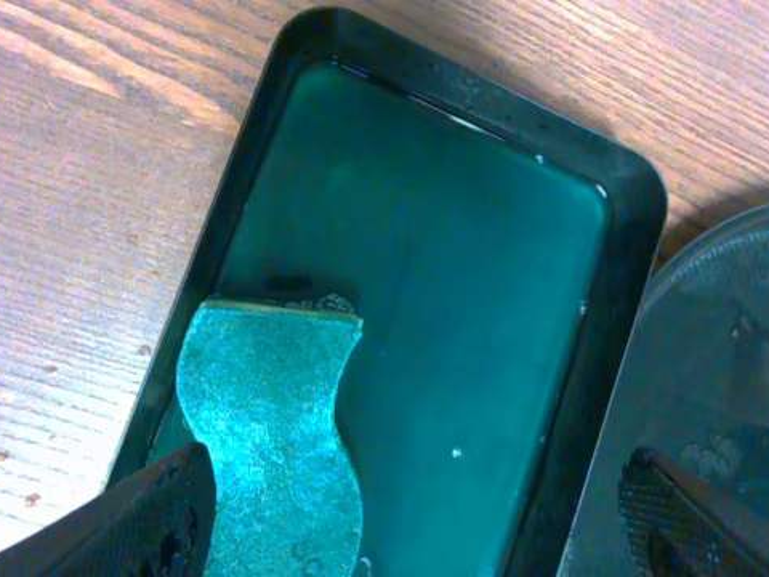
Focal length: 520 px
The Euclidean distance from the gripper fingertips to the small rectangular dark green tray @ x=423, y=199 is 17.7 centimeters.
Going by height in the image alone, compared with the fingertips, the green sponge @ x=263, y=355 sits higher.
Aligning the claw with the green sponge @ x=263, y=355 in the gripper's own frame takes 6.1 centimeters left and 4.2 centimeters down.
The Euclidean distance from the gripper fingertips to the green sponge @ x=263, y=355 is 12.7 centimeters.
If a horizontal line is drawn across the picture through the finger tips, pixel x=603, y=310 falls above it.
